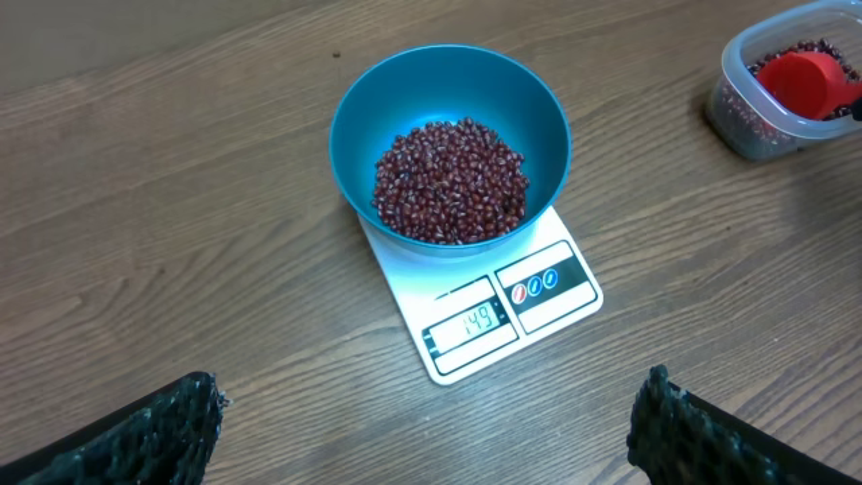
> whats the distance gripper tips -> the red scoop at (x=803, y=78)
~17.6 in.
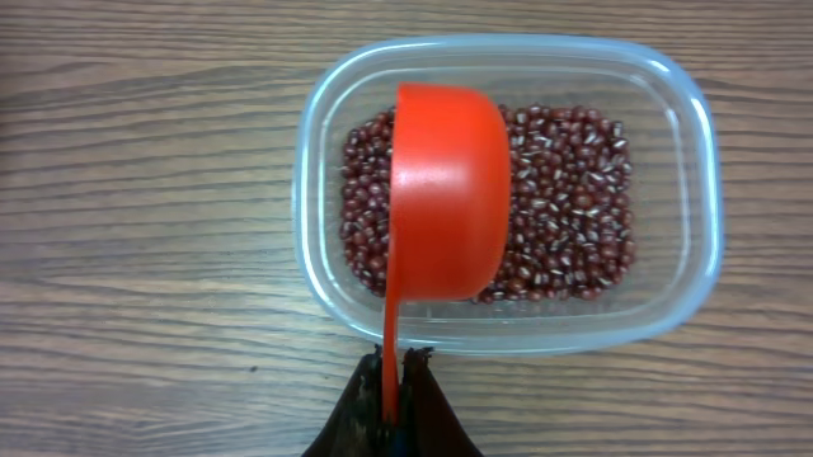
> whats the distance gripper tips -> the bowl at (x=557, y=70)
~5.3 in.
